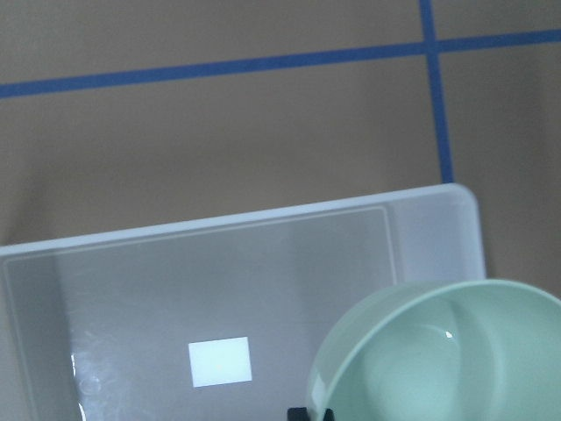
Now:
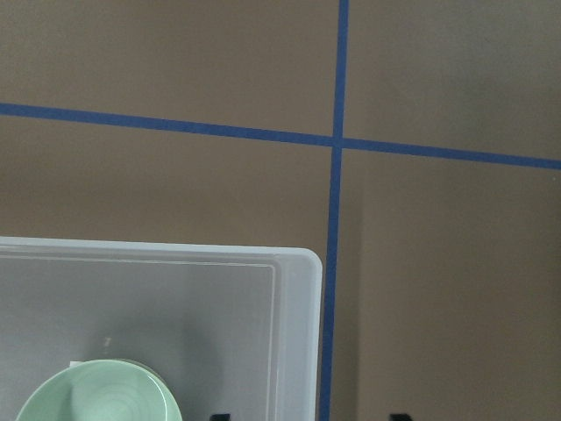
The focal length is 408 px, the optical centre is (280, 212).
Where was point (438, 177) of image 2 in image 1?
out of view
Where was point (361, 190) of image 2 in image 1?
[468, 100]
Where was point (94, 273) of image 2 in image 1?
[187, 253]
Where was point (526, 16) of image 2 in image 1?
out of view
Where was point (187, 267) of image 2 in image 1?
[286, 229]
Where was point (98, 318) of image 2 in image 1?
[203, 301]
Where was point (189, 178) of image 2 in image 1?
[267, 126]
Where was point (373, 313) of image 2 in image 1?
[504, 241]
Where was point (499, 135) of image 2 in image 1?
out of view
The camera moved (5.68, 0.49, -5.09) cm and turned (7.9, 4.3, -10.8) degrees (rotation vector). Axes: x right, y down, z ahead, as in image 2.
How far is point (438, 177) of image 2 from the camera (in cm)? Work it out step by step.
Same point in image 1: out of view, so can't triangulate
Estimated depth ≈ 40.7 cm
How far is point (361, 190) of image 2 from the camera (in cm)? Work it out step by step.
Same point in image 1: (468, 100)
Lens distortion: small
With the camera's turn undone = (468, 100) rotated by (-7.9, -4.3, 10.8) degrees = (440, 193)
Disparity in x = 440 - 361 = 79 px
Pixels from centre = 440 - 280 = 160 px
Depth = (focal length · move right - pixels from centre · move ahead) / disparity = (408 · 5.68 - 160 · (-5.09)) / 79 = (2317.44 - (-814.4)) / 79 = 3131.84 / 79 = 39.6 cm
